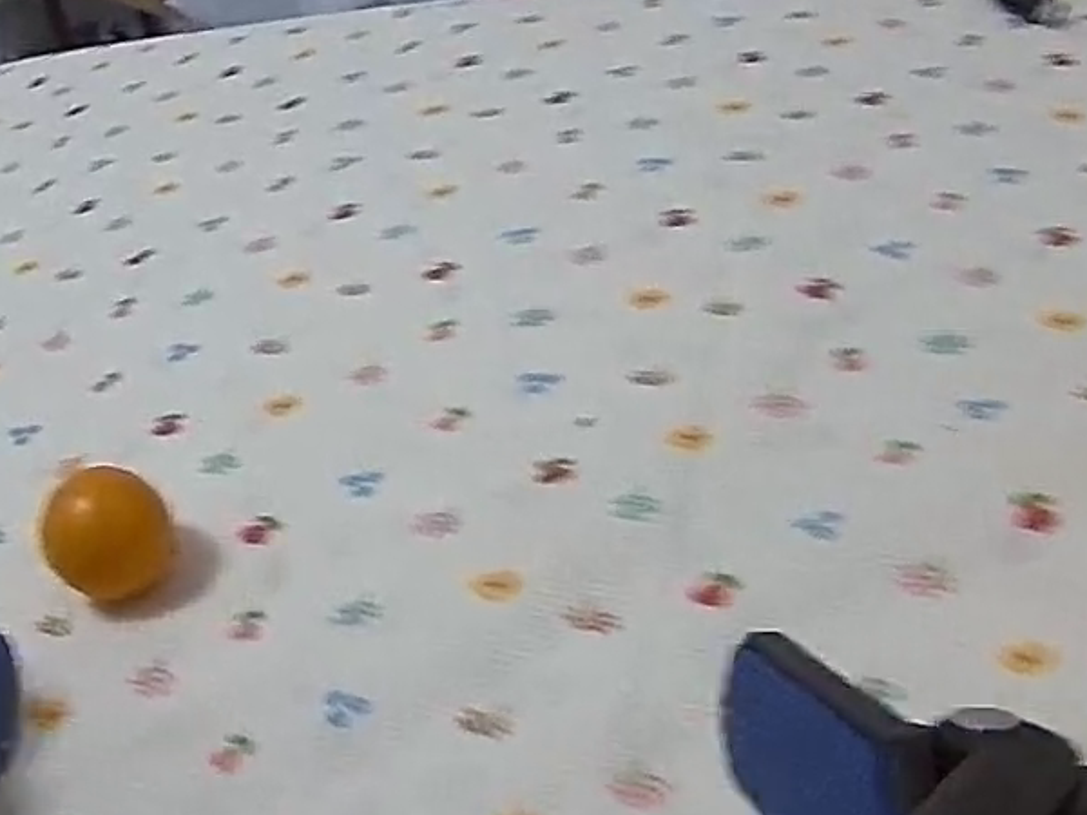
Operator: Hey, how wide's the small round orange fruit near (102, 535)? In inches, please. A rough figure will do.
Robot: 1 inch
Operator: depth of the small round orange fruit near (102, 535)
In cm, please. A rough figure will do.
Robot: 24 centimetres
